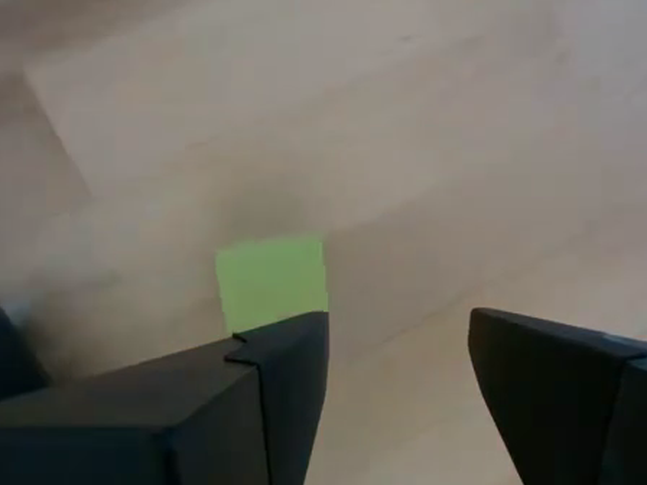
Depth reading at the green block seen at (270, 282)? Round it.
16 centimetres
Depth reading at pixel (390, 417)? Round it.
20 centimetres
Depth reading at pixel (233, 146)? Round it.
17 centimetres
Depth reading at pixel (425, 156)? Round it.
18 centimetres
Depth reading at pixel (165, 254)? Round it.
17 centimetres
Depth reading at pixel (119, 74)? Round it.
16 centimetres
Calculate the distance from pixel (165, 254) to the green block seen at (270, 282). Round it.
4 centimetres
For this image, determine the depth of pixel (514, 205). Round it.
19 centimetres
